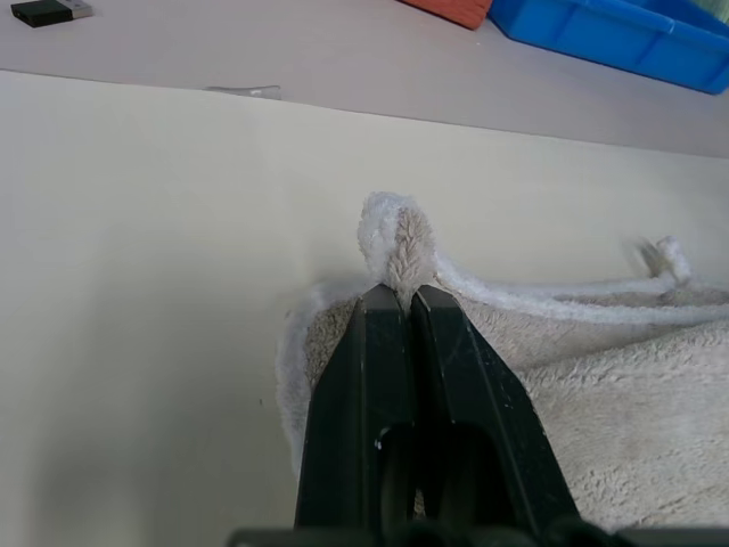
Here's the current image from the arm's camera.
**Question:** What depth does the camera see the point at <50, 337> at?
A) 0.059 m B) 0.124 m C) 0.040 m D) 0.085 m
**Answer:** B) 0.124 m

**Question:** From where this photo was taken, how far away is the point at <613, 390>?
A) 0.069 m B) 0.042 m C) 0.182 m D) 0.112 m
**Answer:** D) 0.112 m

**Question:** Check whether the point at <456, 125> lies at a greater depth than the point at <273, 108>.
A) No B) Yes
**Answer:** B) Yes

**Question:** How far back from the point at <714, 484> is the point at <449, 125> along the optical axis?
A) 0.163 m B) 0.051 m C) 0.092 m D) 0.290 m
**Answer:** A) 0.163 m

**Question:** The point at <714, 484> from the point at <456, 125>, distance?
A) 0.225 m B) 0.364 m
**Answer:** A) 0.225 m

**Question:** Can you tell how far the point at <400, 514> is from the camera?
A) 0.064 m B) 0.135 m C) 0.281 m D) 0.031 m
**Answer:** A) 0.064 m

